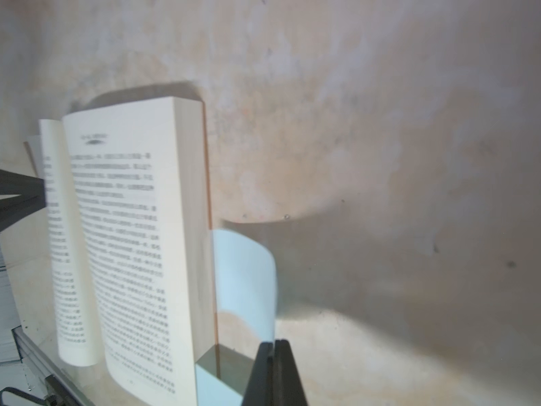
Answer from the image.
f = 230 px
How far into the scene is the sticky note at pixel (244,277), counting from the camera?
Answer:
Approximately 12.7 cm
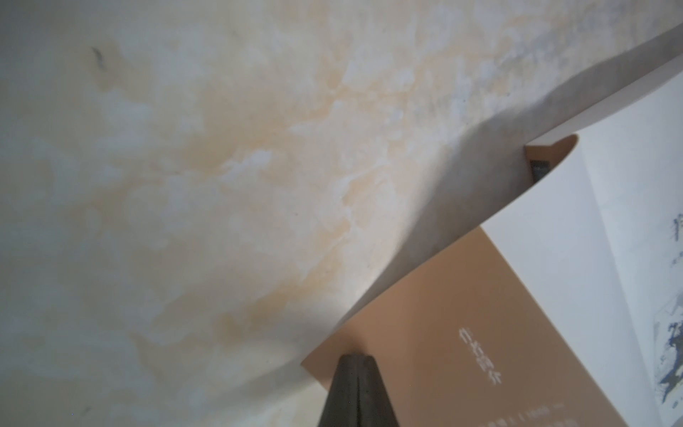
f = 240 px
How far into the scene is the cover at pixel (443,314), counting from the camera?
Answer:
Approximately 8.4 cm
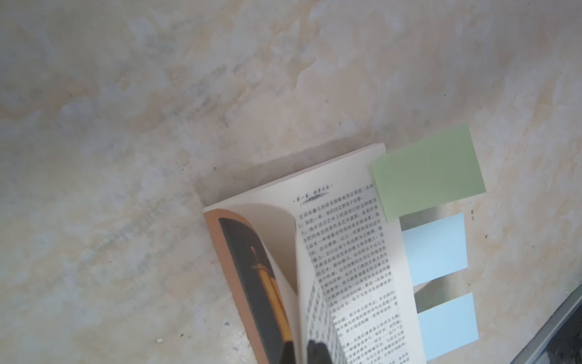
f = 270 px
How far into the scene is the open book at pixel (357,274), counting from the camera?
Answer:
Approximately 22.6 cm
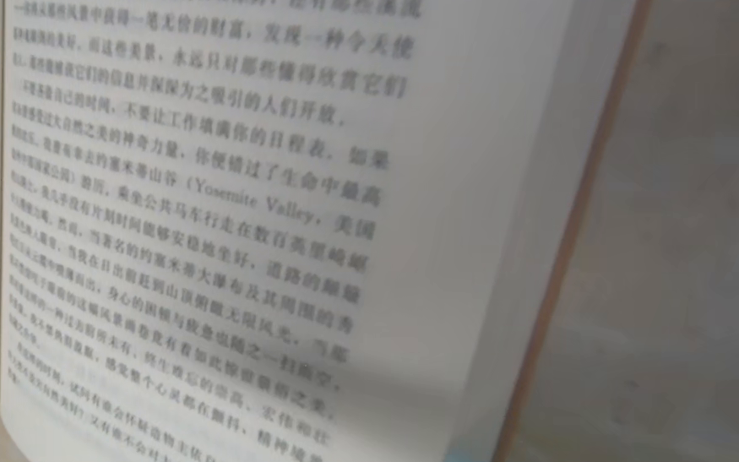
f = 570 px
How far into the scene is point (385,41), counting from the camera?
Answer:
Approximately 10.0 cm
